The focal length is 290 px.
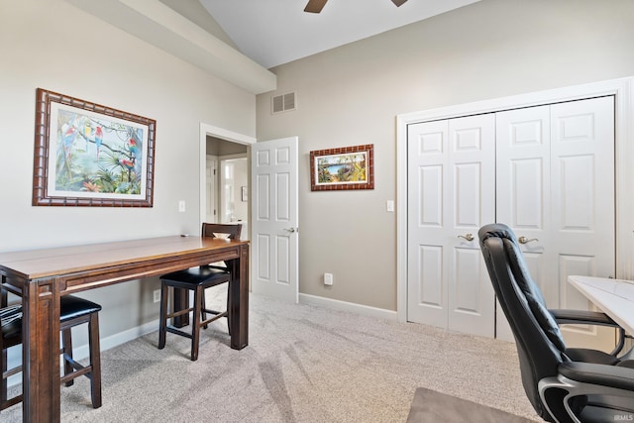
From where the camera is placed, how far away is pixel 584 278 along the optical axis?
6.43 feet

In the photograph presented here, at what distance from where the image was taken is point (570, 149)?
2305 mm

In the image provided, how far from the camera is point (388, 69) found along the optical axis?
9.96 feet

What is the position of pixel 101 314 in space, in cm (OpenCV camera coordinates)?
(-173, 83, 237)

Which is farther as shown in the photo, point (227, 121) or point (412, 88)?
point (227, 121)

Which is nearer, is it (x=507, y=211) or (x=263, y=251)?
(x=507, y=211)

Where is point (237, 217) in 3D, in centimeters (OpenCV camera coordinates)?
(-175, 13, 644)

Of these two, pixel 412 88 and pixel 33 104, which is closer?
pixel 33 104

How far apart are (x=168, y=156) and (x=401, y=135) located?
2.32 meters

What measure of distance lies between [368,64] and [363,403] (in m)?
3.07

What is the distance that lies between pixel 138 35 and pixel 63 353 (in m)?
2.53

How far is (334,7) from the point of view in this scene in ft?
9.30

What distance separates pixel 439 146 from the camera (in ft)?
9.18

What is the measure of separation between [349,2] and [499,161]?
202cm

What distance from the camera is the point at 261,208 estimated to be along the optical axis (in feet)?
12.6

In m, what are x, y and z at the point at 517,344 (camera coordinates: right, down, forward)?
(0.74, 0.49, 1.09)

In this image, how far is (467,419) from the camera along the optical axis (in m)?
1.62

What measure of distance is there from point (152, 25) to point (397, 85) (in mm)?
2264

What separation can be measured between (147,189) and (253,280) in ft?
5.93

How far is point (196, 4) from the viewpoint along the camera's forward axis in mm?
3154

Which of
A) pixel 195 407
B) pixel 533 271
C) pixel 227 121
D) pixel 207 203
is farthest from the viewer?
pixel 207 203

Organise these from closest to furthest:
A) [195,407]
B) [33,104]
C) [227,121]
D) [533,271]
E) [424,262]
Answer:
[195,407], [33,104], [533,271], [424,262], [227,121]

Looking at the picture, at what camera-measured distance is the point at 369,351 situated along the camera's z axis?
2379 mm
